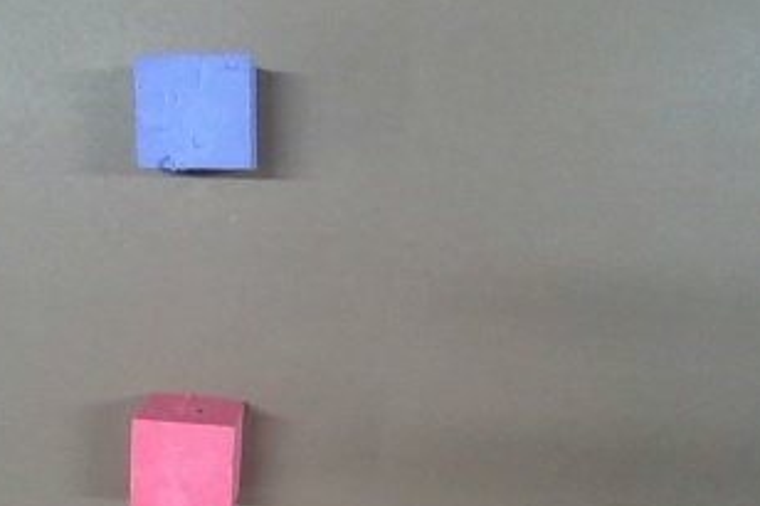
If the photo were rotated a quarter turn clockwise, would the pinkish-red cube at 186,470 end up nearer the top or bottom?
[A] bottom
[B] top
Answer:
B
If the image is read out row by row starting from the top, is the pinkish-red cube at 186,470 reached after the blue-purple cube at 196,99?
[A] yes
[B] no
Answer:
A
